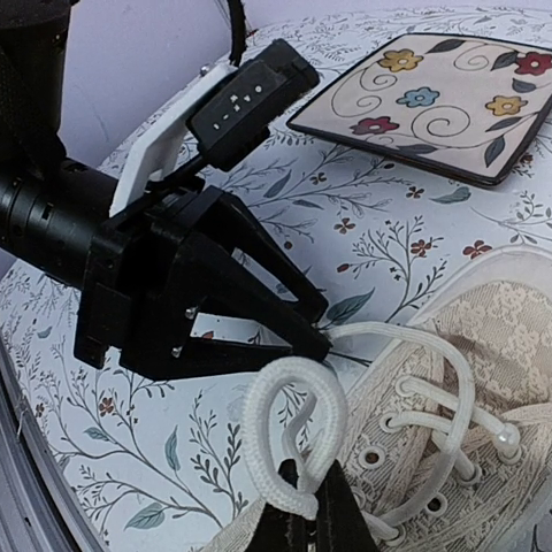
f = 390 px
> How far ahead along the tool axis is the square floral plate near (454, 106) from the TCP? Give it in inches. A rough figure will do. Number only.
10
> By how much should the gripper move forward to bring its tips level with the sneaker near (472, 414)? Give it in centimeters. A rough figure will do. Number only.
2
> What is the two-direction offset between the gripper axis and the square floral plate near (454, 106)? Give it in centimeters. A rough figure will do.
right 12 and up 9
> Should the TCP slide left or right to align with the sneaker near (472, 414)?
right
